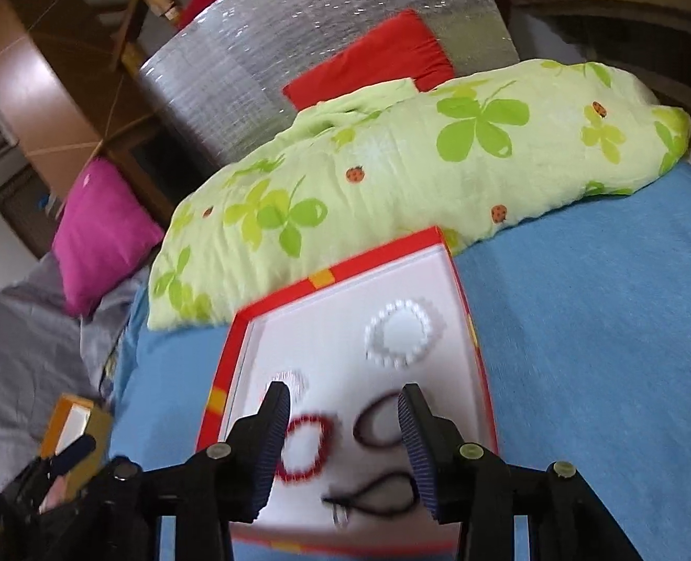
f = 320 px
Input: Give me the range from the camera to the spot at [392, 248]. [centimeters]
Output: 32.2 centimeters
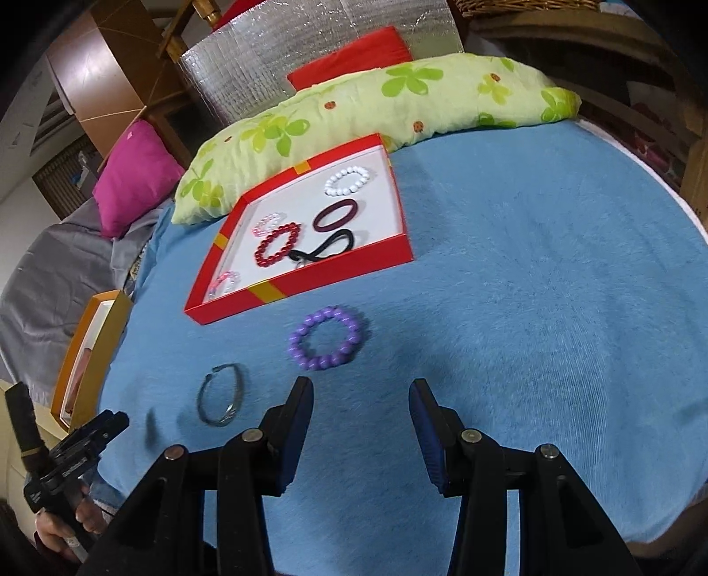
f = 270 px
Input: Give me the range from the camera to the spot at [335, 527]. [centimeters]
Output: 13.1 centimeters
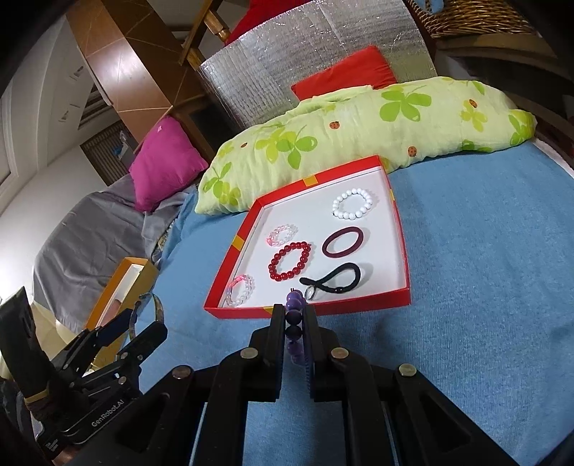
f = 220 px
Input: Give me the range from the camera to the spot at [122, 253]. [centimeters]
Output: 67.0 centimeters
